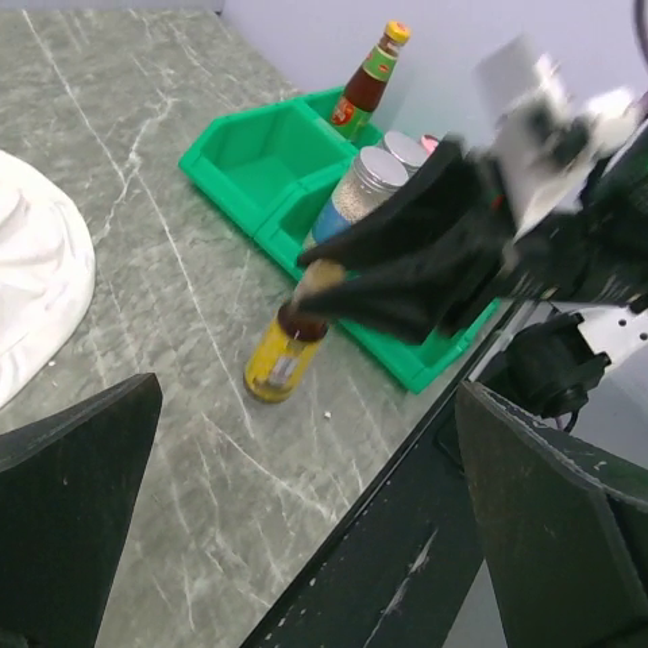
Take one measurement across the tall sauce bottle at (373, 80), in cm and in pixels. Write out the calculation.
Actual size ≈ 4.3 cm
Endpoints: (356, 71), (385, 86)
Size in the image = √((385 − 356)² + (86 − 71)²) = 33 px
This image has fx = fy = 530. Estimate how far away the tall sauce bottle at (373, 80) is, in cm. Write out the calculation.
Depth = focal length × actual size / size in the image = 530 × 4.3 / 33 = 69.1 cm
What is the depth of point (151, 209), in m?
0.561
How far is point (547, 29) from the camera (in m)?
0.661
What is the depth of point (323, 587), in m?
0.412
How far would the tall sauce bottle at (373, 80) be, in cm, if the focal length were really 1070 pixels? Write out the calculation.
Depth = focal length × actual size / size in the image = 1070 × 4.3 / 33 = 139.4 cm
